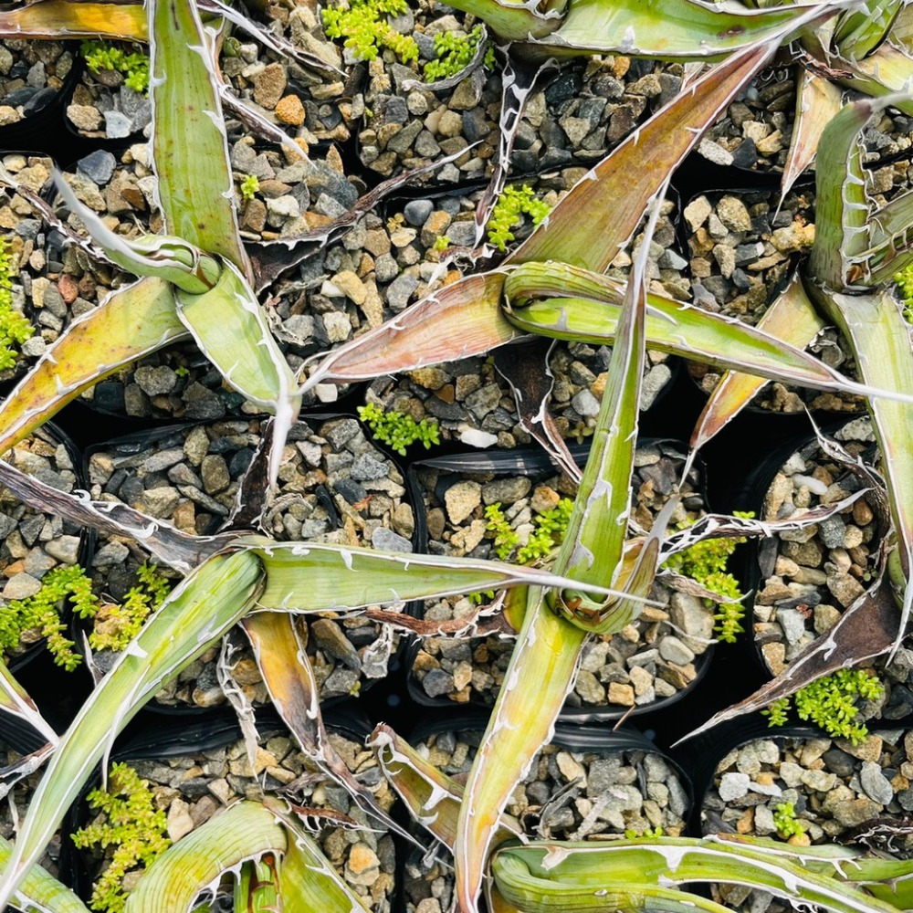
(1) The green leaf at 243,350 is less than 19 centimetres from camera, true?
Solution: no
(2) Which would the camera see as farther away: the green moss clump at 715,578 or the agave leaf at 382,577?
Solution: green moss clump
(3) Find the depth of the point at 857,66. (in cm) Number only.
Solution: 32.8
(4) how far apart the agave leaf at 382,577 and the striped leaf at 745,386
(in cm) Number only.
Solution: 11.7
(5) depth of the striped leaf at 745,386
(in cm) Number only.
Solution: 31.1
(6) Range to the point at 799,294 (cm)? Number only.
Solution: 32.5
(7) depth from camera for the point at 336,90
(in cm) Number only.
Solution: 32.9
